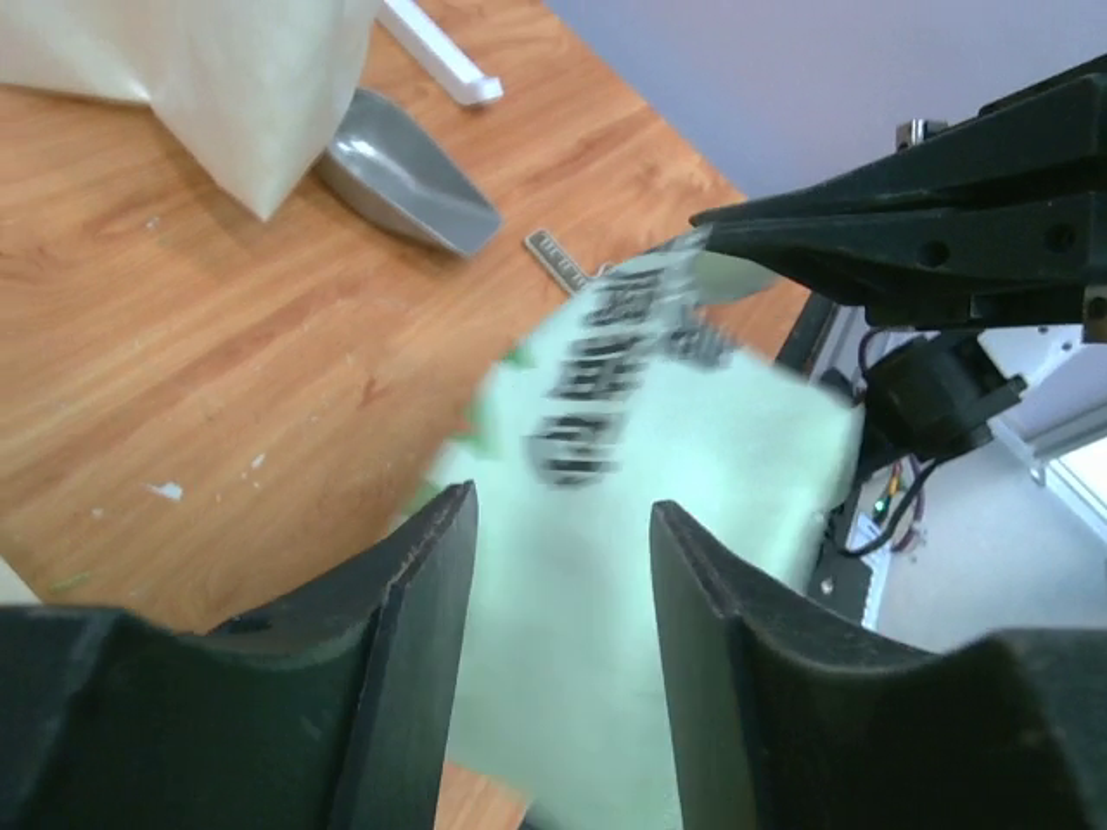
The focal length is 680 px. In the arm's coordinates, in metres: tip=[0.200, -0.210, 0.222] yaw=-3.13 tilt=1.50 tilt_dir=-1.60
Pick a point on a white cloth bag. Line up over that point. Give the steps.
White cloth bag: at (248, 78)
Spot straight below the gripper: (486, 574)
Gap right in the image ≈ -0.119 m
Gap up in the image ≈ 0.223 m
Image right, in the arm's axes = (cos(yaw), sin(yaw)) = (cos(-3.13), sin(-3.13)) = (-1.000, -0.012)
Image up, in the arm's axes = (-sin(yaw), cos(yaw)) = (0.012, -1.000)
Move = gap right × image right + gap up × image up = -0.119 × (-1.000, -0.012) + 0.223 × (0.012, -1.000) = (0.122, -0.222) m
New position = tip + move = (0.200, -0.210) + (0.122, -0.222) = (0.322, -0.432) m
Length of the move = √(0.122² + (-0.222)²) = 0.253 m
Already lined up (within 0.02 m)? 0.253 ≥ 0.02, so no
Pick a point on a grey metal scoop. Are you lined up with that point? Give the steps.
Grey metal scoop: at (386, 168)
Spot straight below the gripper: (486, 574)
Gap right in the image ≈ -0.049 m
Gap up in the image ≈ 0.340 m
Image right, in the arm's axes = (cos(yaw), sin(yaw)) = (cos(-3.13), sin(-3.13)) = (-1.000, -0.012)
Image up, in the arm's axes = (-sin(yaw), cos(yaw)) = (0.012, -1.000)
Move = gap right × image right + gap up × image up = -0.049 × (-1.000, -0.012) + 0.340 × (0.012, -1.000) = (0.053, -0.339) m
New position = tip + move = (0.200, -0.210) + (0.053, -0.339) = (0.253, -0.549) m
Length of the move = √(0.053² + (-0.339)²) = 0.343 m
Lined up (within 0.02 m)? 0.343 ≥ 0.02, so no
